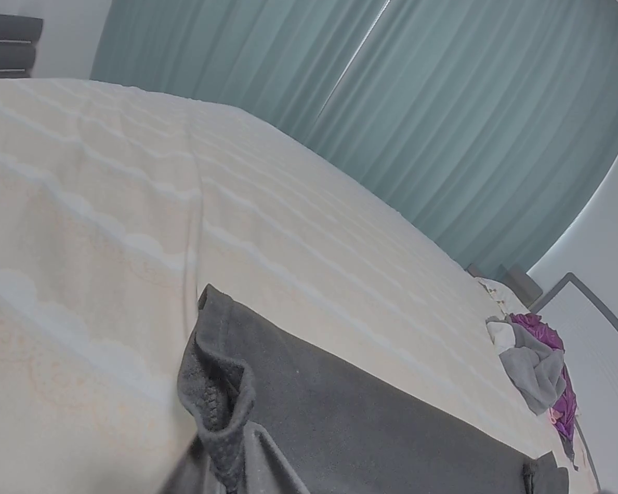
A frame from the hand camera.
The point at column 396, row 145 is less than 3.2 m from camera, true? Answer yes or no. yes
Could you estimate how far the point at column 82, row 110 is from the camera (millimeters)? approximately 255 mm
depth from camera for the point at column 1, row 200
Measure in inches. approximately 3.6 in
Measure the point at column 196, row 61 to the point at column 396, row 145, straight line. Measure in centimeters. approximately 122.5 cm
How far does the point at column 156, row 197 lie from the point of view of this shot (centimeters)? approximately 19.2 cm
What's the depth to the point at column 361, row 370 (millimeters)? approximately 180 mm
